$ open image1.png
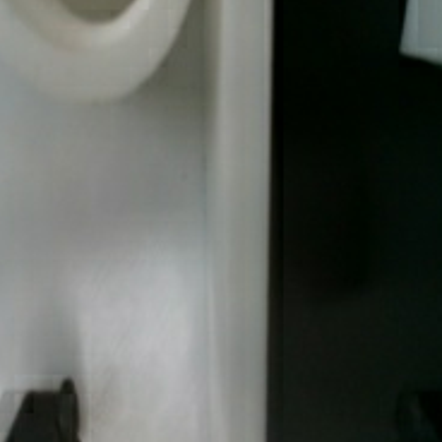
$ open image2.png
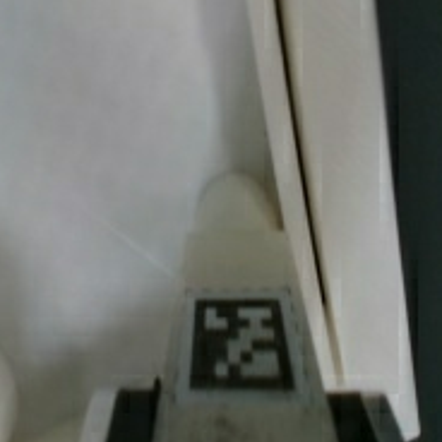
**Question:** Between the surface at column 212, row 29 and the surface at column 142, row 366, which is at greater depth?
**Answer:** It would be the surface at column 142, row 366.

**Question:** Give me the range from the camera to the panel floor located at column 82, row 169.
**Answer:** 0.137 meters or so.

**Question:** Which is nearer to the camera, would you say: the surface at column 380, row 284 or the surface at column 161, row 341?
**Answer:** The nearer one is the surface at column 380, row 284.

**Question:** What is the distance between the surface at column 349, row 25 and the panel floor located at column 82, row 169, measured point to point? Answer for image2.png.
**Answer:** 0.093 meters or so.

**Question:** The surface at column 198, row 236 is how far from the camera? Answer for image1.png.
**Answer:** 0.089 meters from the camera.

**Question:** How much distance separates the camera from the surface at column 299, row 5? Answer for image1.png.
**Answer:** It's roughly 0.086 meters from the lens.

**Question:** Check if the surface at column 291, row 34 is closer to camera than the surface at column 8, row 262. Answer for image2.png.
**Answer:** yes

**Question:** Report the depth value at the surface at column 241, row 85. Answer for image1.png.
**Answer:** The surface at column 241, row 85 sits about 0.076 meters away.

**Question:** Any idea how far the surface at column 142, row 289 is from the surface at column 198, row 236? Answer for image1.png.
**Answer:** 0.015 meters

